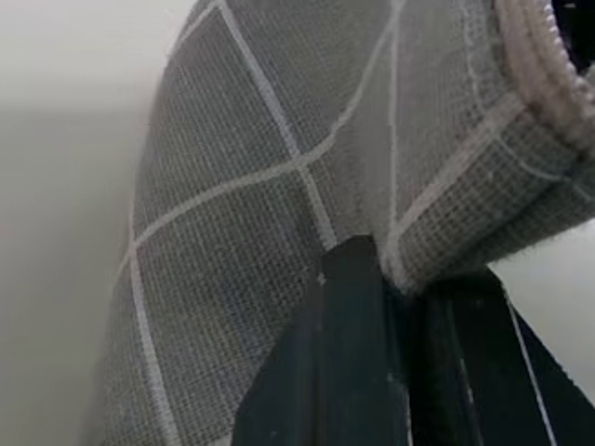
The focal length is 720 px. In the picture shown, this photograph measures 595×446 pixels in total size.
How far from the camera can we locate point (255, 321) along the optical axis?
0.109 metres

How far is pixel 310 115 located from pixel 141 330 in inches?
1.77

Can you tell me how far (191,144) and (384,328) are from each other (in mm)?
75

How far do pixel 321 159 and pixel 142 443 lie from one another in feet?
0.165

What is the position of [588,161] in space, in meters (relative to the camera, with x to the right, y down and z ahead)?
(0.026, -0.005, 0.062)

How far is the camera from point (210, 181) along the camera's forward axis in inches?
4.93

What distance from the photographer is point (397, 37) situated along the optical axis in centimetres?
9.8

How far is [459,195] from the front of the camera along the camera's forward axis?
0.067m

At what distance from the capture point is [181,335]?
113mm

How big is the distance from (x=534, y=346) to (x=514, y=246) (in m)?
0.010

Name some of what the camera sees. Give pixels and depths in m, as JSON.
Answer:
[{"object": "grey fabric", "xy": [304, 193], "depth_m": 0.113}]

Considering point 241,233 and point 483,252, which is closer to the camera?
point 483,252

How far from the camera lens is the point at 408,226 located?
7.3cm

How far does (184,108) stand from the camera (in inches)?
5.55

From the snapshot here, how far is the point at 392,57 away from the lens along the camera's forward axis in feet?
0.323

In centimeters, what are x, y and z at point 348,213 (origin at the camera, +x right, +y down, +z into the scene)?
(0.8, -0.1, 10.6)

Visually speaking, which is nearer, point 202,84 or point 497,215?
point 497,215
